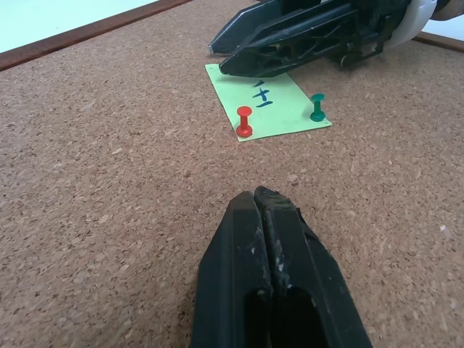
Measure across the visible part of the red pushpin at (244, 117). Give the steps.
Actual size ≈ 1.5 cm
Endpoints: (244, 106), (244, 137)
Apparent size = 137 - 106 = 31 px
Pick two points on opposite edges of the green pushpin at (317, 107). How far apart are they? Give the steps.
Actual size ≈ 1.4 cm
Endpoints: (317, 93), (317, 121)
Apparent size = 121 - 93 = 28 px
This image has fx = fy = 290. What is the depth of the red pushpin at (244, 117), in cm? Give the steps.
Distance = focal length * actual size / apparent size = 290 * 1.5 / 31 = 14.0 cm
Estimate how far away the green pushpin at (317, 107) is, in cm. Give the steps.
Distance = focal length * actual size / apparent size = 290 * 1.4 / 28 = 14.5 cm
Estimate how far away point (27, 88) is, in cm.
16.1
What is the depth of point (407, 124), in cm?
15.2
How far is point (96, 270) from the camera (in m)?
0.092
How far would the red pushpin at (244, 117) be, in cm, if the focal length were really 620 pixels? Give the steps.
Distance = focal length * actual size / apparent size = 620 * 1.5 / 31 = 30.0 cm
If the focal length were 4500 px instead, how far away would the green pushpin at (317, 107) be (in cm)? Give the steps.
Distance = focal length * actual size / apparent size = 4500 * 1.4 / 28 = 225.0 cm
